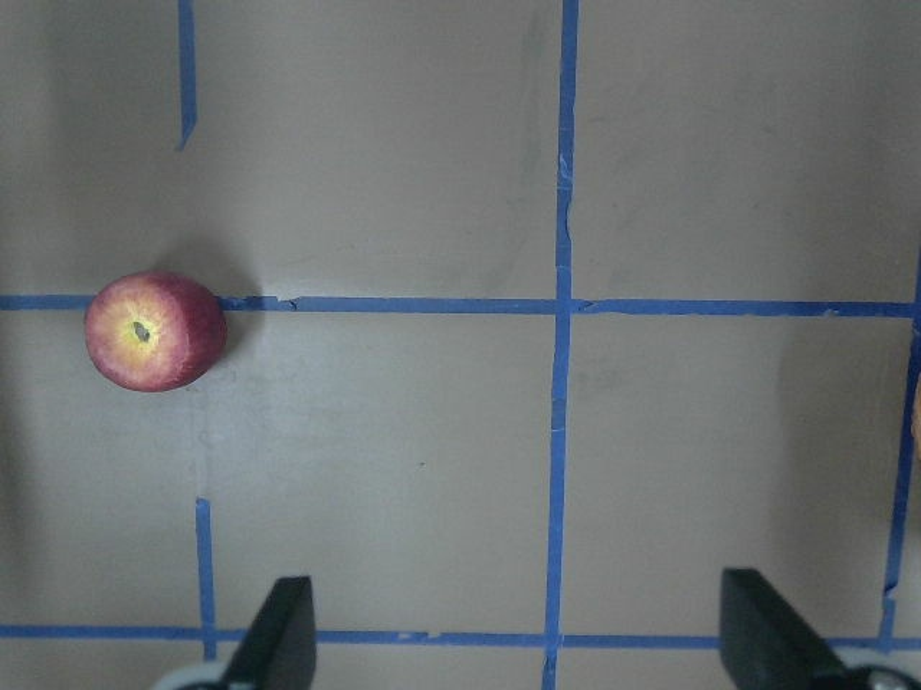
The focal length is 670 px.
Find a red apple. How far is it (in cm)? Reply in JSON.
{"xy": [154, 324], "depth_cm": 38.5}
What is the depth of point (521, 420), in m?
0.454
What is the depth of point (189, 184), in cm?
43.4
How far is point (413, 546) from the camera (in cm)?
46.7
